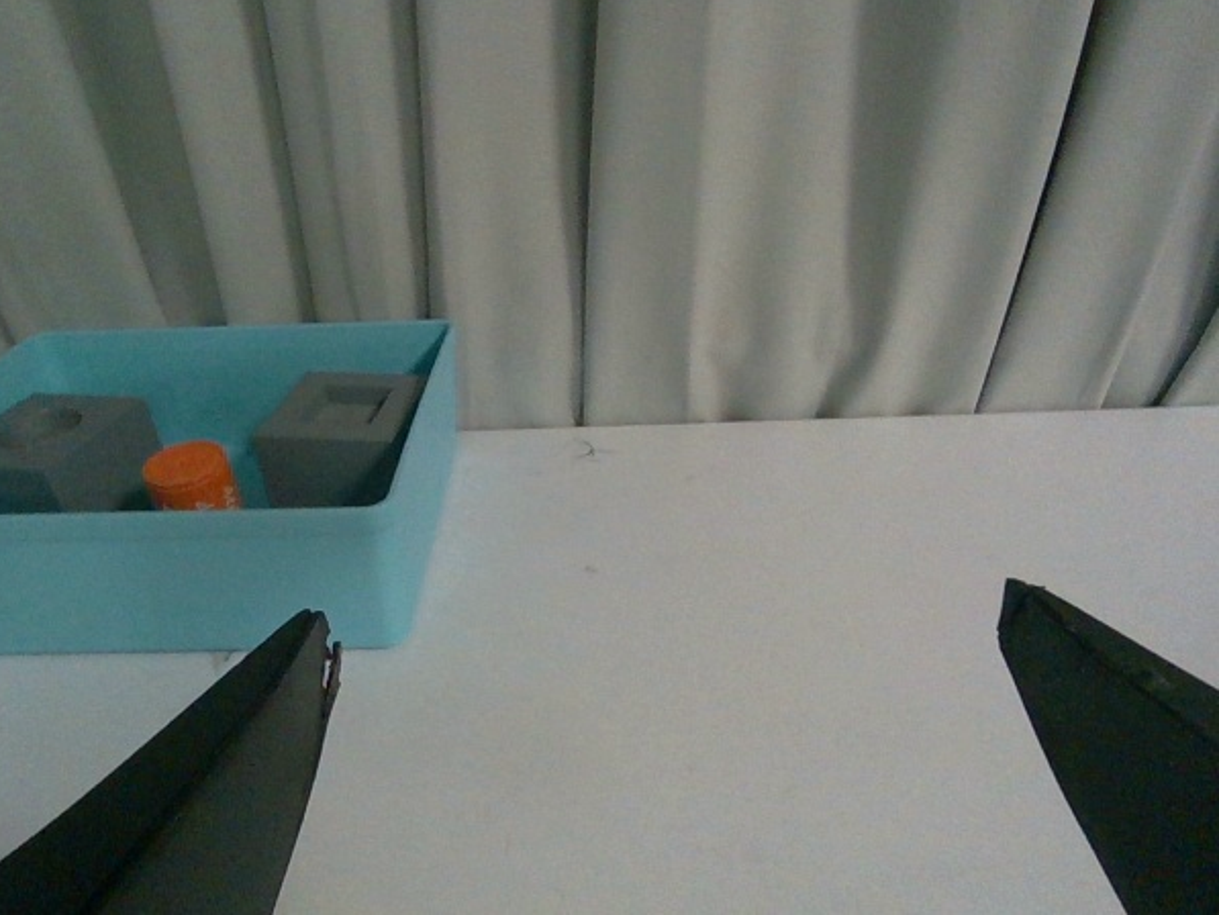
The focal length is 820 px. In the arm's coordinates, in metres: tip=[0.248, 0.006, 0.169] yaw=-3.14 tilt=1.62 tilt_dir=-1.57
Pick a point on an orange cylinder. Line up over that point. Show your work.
Orange cylinder: at (186, 476)
Where the gripper would land: below the image
Gap right in the image ≈ -0.229 m
Gap up in the image ≈ 0.316 m
Image right, in the arm's axes = (cos(yaw), sin(yaw)) = (cos(-3.14), sin(-3.14)) = (-1.000, -0.002)
Image up, in the arm's axes = (-sin(yaw), cos(yaw)) = (0.002, -1.000)
Move = gap right × image right + gap up × image up = -0.229 × (-1.000, -0.002) + 0.316 × (0.002, -1.000) = (0.230, -0.316) m
Goal = tip + move = (0.248, 0.006) + (0.230, -0.316) = (0.478, -0.310) m
Length of the move = √(0.230² + (-0.316)²) = 0.391 m
Lined up already (within 0.02 m)? 0.391 ≥ 0.02, so no
